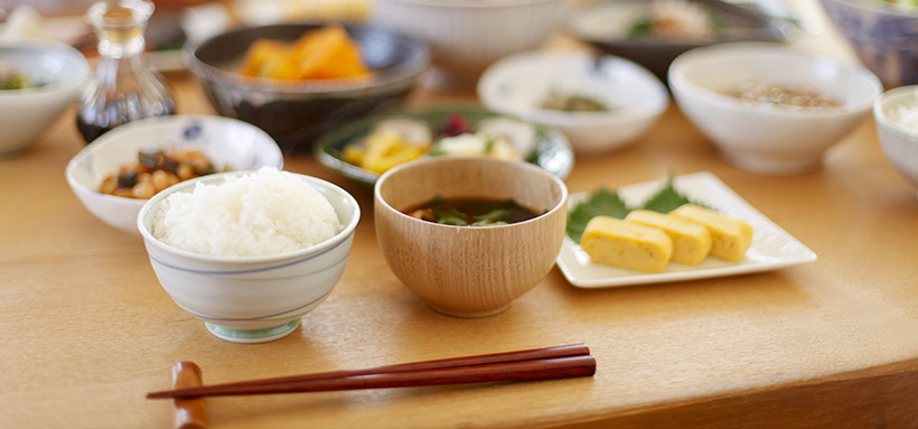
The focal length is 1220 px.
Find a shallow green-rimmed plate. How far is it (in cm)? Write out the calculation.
Location: (436, 118)
Edge pixels: (319, 140), (570, 145)
Span in the image = sqrt((570 - 319)**2 + (145 - 140)**2) = 251 px
True span ~ 17.5 cm
Distance = focal length * true span / span in the image = 1220 * 17.5 / 251 = 85.1 cm
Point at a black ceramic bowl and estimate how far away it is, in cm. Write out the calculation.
Location: (305, 98)
Edge pixels: (202, 86), (425, 68)
Span in the image = sqrt((425 - 202)**2 + (86 - 68)**2) = 224 px
True span ~ 16.1 cm
Distance = focal length * true span / span in the image = 1220 * 16.1 / 224 = 87.7 cm
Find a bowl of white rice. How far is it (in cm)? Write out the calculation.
Location: (249, 248)
Edge pixels: (148, 252), (352, 241)
Span in the image = sqrt((352 - 148)**2 + (252 - 241)**2) = 204 px
True span ~ 10.6 cm
Distance = focal length * true span / span in the image = 1220 * 10.6 / 204 = 63.4 cm
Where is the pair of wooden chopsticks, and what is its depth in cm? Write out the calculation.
Location: (415, 374)
Edge pixels: (147, 394), (593, 361)
Span in the image = sqrt((593 - 147)**2 + (394 - 361)**2) = 447 px
True span ~ 23.2 cm
Distance = focal length * true span / span in the image = 1220 * 23.2 / 447 = 63.3 cm
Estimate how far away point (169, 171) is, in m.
0.760
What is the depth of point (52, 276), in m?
0.719
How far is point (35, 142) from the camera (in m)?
0.884
